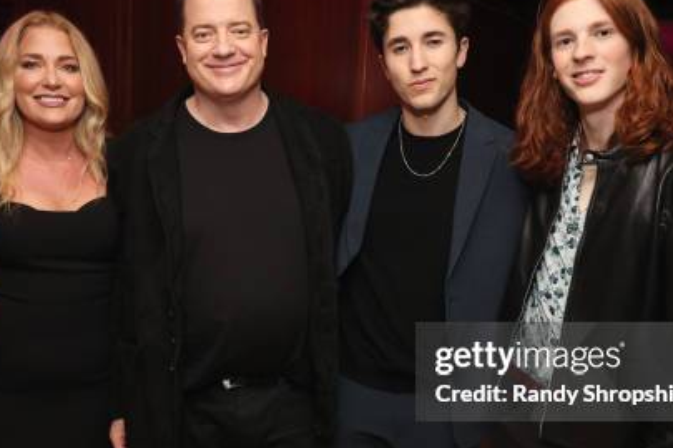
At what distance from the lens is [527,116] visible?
5.61 feet

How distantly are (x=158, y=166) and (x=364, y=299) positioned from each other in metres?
0.61

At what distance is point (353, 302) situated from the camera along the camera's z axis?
6.16ft

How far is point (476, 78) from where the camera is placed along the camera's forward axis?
4.56 metres

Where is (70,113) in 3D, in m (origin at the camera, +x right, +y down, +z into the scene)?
(-0.69, -0.29, 1.88)

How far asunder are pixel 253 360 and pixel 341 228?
41 cm

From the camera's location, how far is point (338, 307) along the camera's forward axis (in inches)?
73.6

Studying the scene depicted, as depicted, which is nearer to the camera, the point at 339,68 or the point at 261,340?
the point at 261,340

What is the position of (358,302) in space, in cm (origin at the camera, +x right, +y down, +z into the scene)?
(6, 20, 186)

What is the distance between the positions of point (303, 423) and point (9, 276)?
82 cm

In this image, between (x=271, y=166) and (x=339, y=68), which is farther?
(x=339, y=68)

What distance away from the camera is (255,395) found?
1.77 meters

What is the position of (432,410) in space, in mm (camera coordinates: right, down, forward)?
(239, 464, 1778)

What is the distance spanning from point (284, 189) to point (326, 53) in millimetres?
2809

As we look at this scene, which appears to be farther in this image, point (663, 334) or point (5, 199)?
point (5, 199)

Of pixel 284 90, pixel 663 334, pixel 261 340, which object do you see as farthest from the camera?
pixel 284 90

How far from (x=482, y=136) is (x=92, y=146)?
1022 millimetres

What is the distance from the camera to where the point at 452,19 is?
5.96 ft

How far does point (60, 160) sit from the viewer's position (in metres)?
1.91

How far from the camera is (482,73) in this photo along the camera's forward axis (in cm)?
463

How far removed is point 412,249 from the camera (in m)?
1.79

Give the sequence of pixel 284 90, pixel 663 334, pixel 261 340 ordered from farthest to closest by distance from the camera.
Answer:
pixel 284 90 > pixel 261 340 > pixel 663 334

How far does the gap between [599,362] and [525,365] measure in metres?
0.18
